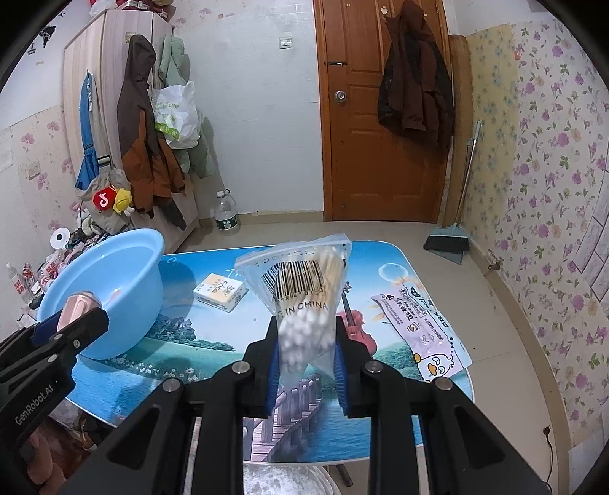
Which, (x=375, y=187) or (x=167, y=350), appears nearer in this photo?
(x=167, y=350)

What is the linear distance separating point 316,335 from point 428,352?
0.635ft

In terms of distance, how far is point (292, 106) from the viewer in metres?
1.249

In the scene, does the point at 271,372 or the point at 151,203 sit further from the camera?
the point at 151,203

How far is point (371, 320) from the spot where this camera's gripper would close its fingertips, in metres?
0.177

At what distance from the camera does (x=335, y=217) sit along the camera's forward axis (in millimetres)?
1701

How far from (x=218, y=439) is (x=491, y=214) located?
1.528 metres

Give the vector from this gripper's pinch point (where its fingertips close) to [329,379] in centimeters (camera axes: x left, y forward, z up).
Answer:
(-2.4, 8.8, -8.6)

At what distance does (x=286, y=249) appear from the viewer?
0.444 feet

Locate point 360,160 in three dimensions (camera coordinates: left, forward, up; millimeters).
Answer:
(-370, 1432, 678)

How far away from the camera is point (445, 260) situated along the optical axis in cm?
126.2

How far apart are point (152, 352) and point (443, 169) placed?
1836 millimetres

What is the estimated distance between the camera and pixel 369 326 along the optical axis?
0.897ft

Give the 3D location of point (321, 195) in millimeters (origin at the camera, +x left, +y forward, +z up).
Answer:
(-116, 1622, 472)

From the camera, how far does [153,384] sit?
20.3cm

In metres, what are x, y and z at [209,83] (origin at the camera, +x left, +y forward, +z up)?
(0.645, 1.126, 1.197)

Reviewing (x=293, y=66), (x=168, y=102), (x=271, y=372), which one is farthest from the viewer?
(x=293, y=66)

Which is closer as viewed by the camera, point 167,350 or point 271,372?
point 271,372

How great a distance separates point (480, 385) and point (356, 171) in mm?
1440

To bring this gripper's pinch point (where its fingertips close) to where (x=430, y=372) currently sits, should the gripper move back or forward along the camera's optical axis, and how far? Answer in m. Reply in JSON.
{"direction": "forward", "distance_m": 0.076}

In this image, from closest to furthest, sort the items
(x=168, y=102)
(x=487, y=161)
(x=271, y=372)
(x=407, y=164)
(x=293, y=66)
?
(x=271, y=372) < (x=168, y=102) < (x=487, y=161) < (x=293, y=66) < (x=407, y=164)

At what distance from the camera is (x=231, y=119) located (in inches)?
51.12

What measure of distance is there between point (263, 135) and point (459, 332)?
160.5cm

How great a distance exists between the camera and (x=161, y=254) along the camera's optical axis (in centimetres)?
26.1

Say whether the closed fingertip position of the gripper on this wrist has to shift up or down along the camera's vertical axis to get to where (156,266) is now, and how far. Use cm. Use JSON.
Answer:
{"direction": "up", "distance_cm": 2.9}

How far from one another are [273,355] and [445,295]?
1212 millimetres

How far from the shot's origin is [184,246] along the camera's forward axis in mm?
1564
